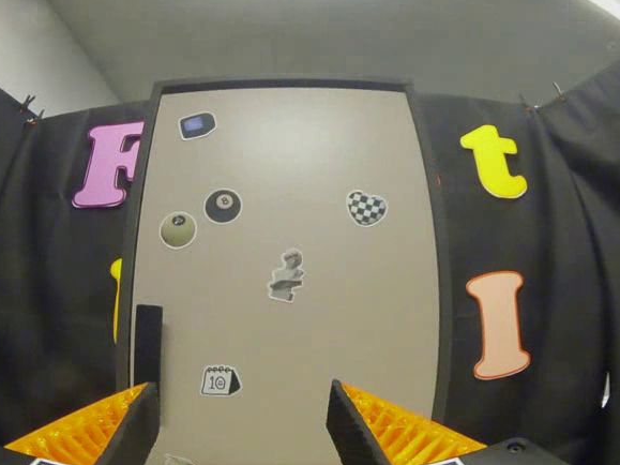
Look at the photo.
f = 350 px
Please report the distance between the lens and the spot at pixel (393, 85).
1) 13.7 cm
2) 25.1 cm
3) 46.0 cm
3
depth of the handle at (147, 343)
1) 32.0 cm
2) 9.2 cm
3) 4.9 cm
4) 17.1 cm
1
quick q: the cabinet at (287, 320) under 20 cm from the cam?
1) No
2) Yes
1
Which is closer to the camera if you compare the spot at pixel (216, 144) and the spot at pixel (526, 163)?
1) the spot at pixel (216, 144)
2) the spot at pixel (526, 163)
1
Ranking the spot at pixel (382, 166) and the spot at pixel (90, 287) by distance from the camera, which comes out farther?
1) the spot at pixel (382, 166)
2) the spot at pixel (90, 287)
2
